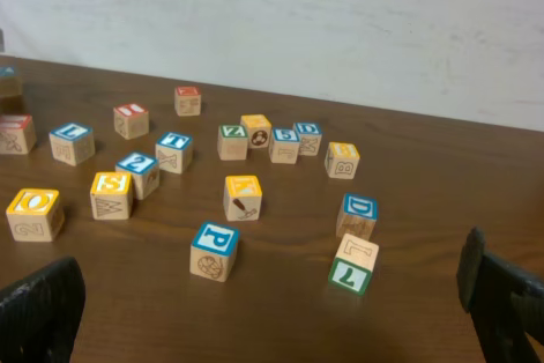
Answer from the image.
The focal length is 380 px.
Q1. Looking at this photo, what's the depth of the cube at (217, 237)? (Unit: cm) No need to be exact. Use a full sentence.
A1. The estimated depth of the cube at (217, 237) from the camera is 29 cm.

Q2. sideways offset the cube at (217, 237) vs gripper
(Unit: cm) No need to be exact. Use a full sentence.
A2. Measured sideways from the fingers, the position of the cube at (217, 237) is 4 cm to the left.

Q3. How far away along the pointing direction is the yellow block at (243, 184) from the gripper fingertips? (Unit: cm) No need to be exact. Use a full sentence.
A3. Along the tool axis, the yellow block at (243, 184) sits beyond the tool tip by 23 cm.

Q4. The gripper must shift which way to line up with the yellow block at (243, 184), left or right? Use a full sentence.
A4. Relative to the end effector, the yellow block at (243, 184) falls on the left.

